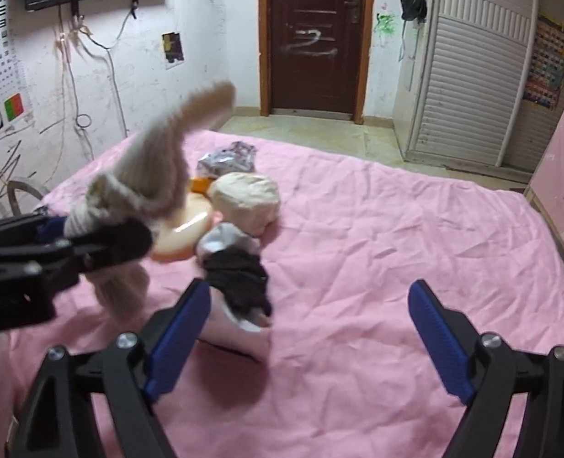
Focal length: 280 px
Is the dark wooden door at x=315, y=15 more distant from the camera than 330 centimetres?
no
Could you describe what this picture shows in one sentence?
Black gripper jaws with blue pads reach over a pink sheet where a few small items are piled, while another black arm at the left holds a greyish cloth in a room with a closed dark door.
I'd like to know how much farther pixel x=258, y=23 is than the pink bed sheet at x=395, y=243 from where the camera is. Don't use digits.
one hundred sixty-one centimetres
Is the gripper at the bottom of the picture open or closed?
Wide open
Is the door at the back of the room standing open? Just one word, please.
No
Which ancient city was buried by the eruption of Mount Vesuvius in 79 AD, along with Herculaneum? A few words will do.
Pompeii
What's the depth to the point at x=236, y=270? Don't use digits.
sixteen centimetres
